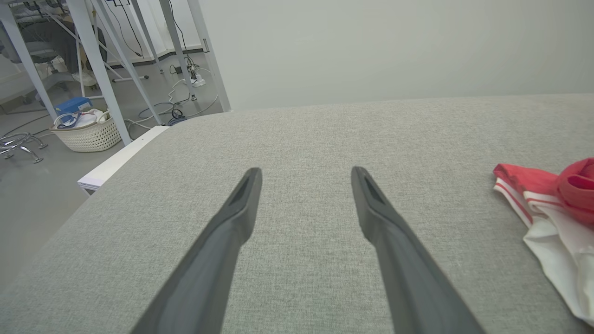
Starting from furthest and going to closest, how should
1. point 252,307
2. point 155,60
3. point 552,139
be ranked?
point 155,60 → point 552,139 → point 252,307

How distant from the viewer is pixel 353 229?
0.660 feet

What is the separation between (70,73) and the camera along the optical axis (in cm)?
204.3

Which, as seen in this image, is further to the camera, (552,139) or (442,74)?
(442,74)

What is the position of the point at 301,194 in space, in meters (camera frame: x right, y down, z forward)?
(0.005, 0.037, 0.241)

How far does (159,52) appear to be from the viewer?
251.7 centimetres

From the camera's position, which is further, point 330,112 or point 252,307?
point 330,112

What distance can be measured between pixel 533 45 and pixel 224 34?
30.55 inches

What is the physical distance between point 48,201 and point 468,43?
5.328ft

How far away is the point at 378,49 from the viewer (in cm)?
57.4

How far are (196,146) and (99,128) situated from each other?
1.180 metres

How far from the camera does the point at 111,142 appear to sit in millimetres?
1196

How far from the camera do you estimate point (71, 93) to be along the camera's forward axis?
205.7 cm

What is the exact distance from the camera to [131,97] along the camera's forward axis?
6.124ft

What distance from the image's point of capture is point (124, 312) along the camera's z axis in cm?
17.4

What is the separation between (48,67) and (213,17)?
8.804ft

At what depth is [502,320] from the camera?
13.9 centimetres

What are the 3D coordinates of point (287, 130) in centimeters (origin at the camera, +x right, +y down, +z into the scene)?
(-1.5, -4.5, 35.1)

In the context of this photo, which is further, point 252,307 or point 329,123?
point 329,123

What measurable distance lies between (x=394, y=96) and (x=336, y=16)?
0.267m

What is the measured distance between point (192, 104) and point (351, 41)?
4.469 ft

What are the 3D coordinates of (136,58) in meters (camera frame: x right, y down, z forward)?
(-1.724, -1.075, 2.358)

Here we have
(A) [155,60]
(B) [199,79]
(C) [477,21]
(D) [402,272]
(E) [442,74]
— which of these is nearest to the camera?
(D) [402,272]
